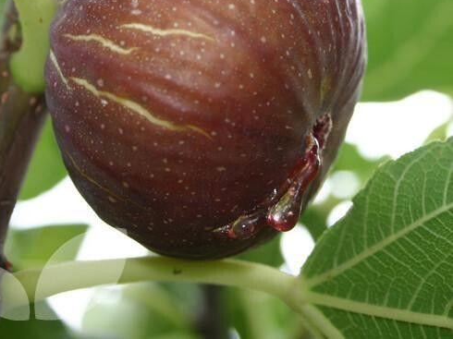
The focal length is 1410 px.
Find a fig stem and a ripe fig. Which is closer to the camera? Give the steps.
Fig stem: at (165, 272), depth ≈ 22.2 cm
Ripe fig: at (203, 78), depth ≈ 19.9 cm
Compare the depths: 19.9 < 22.2
Closer to the camera: ripe fig
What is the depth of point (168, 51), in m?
0.200
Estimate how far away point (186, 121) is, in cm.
19.9
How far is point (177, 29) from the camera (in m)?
0.200
